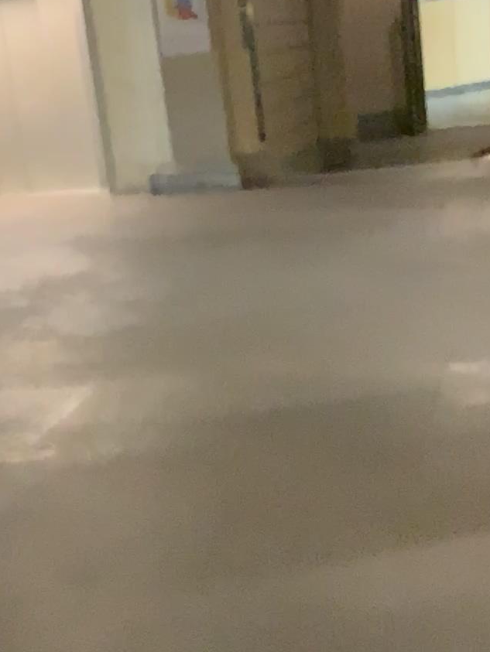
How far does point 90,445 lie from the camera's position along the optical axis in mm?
4212

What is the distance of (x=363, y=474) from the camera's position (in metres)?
3.63

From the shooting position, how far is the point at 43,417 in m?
4.61

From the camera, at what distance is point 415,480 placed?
354 centimetres

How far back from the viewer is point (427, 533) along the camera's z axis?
3162 mm

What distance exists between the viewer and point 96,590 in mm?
3063
